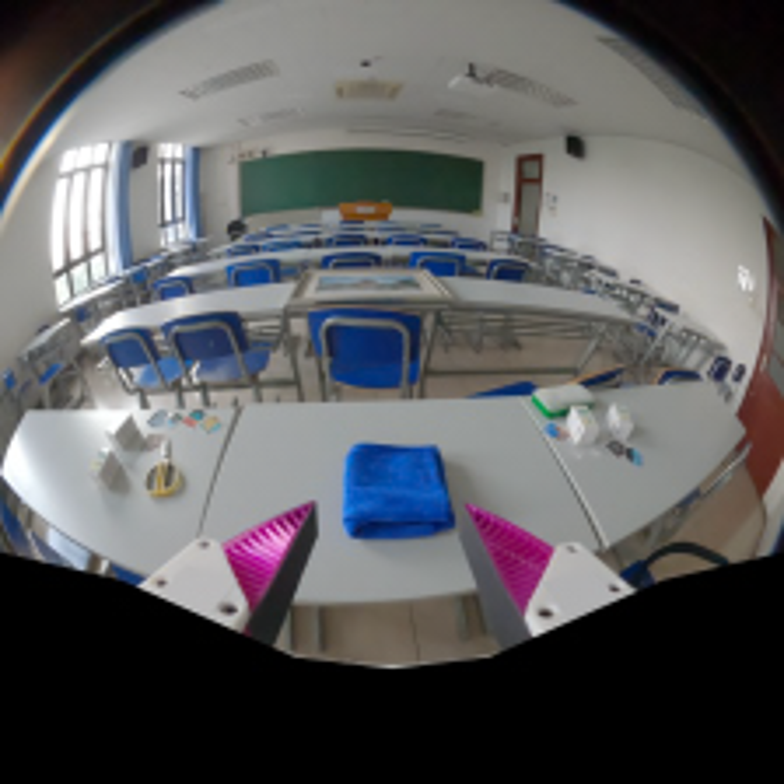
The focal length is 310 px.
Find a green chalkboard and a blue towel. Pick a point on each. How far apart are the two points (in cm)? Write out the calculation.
Green chalkboard: at (327, 176), depth ~ 535.7 cm
Blue towel: at (386, 491), depth ~ 39.7 cm
Offset in the image plane ~ 500.4 cm
Depth offset = 535.7 - 39.7 = 496.0 cm
Total distance = sqrt(offset in the image plane**2 + depth offset**2) = sqrt(500.4**2 + 496.0**2) = 704.6 cm
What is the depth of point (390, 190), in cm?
582.4
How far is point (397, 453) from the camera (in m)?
0.476
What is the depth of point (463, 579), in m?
0.331
